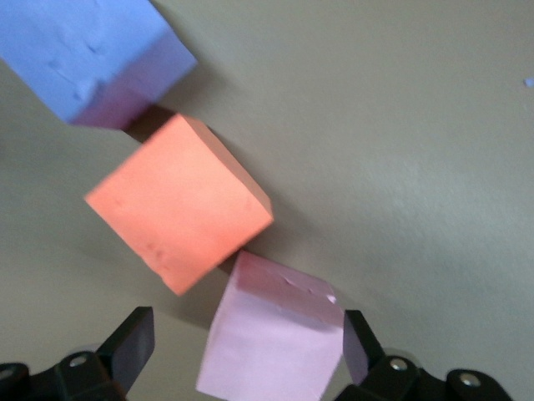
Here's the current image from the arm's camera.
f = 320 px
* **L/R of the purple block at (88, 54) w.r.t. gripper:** left
